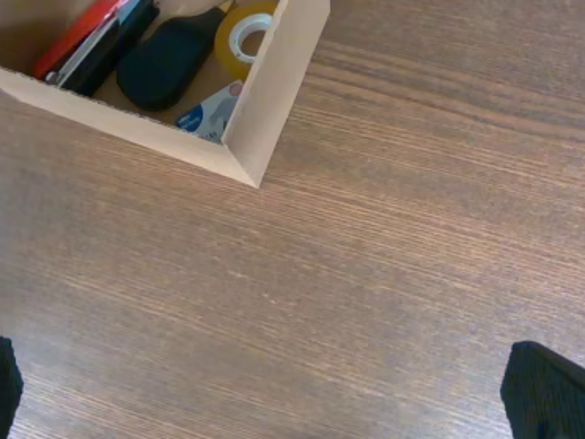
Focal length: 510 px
The along-axis distance from the fingertips to the yellow tape roll at 247,21 works out to 11.1 inches.
To aim the arm at the yellow tape roll at 247,21, jog it 0.5 inches left and 0.9 inches up.
